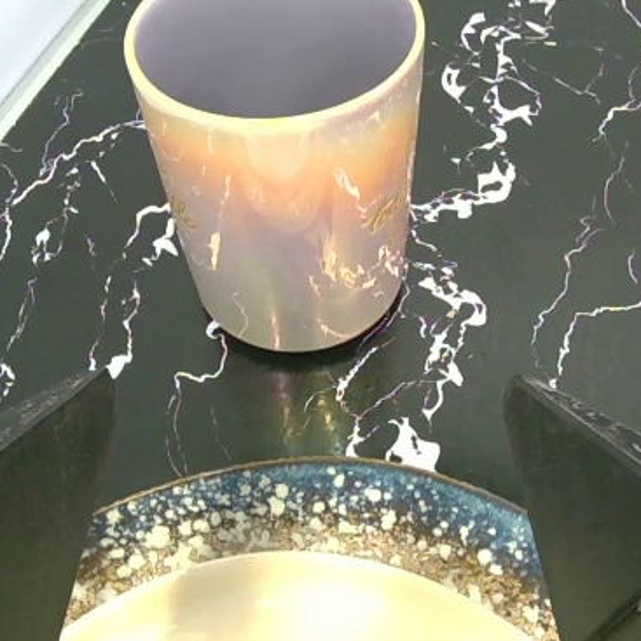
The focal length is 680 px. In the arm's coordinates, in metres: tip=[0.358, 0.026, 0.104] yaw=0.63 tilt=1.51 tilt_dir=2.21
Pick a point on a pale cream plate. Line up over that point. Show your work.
Pale cream plate: at (269, 634)
Spot straight below the gripper: (324, 522)
Error right in the picture: about -0.017 m
Error up in the picture: about -0.031 m
Picture right, in the arm's axes = (cos(yaw), sin(yaw)) = (cos(0.63), sin(0.63)) = (0.808, 0.589)
Picture up, in the arm's axes = (-sin(yaw), cos(yaw)) = (-0.589, 0.808)
Move = error right * picture right + error up * picture up = -0.017 * (0.808, 0.589) + (-0.031) * (-0.589, 0.808) = (0.005, -0.035) m
New position = tip + move = (0.358, 0.026) + (0.005, -0.035) = (0.363, -0.009) m
Distance to move = sqrt(0.005^2 + (-0.035)^2) = 0.035 m
Already lined up (within 0.02 m)? 0.035 >= 0.02, so no
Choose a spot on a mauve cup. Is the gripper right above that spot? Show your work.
Mauve cup: at (273, 56)
Spot straight below the gripper: (324, 522)
Error right in the picture: about -0.017 m
Error up in the picture: about 0.138 m
Picture right, in the arm's axes = (cos(yaw), sin(yaw)) = (cos(0.63), sin(0.63)) = (0.808, 0.589)
Picture up, in the arm's axes = (-sin(yaw), cos(yaw)) = (-0.589, 0.808)
Move = error right * picture right + error up * picture up = -0.017 * (0.808, 0.589) + 0.138 * (-0.589, 0.808) = (-0.095, 0.101) m
New position = tip + move = (0.358, 0.026) + (-0.095, 0.101) = (0.263, 0.127) m
Distance to move = sqrt((-0.095)^2 + 0.101^2) = 0.139 m
Lined up (within 0.02 m)? 0.139 >= 0.02, so no
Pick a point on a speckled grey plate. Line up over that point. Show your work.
Speckled grey plate: at (409, 519)
Spot straight below the gripper: (324, 522)
Error right in the picture: about 0.026 m
Error up in the picture: about 0.001 m
Picture right, in the arm's axes = (cos(yaw), sin(yaw)) = (cos(0.63), sin(0.63)) = (0.808, 0.589)
Picture up, in the arm's axes = (-sin(yaw), cos(yaw)) = (-0.589, 0.808)
Move = error right * picture right + error up * picture up = 0.026 * (0.808, 0.589) + 0.001 * (-0.589, 0.808) = (0.020, 0.016) m
New position = tip + move = (0.358, 0.026) + (0.020, 0.016) = (0.378, 0.042) m
Distance to move = sqrt(0.020^2 + 0.016^2) = 0.026 m
Already lined up (within 0.02 m)? 0.026 >= 0.02, so no
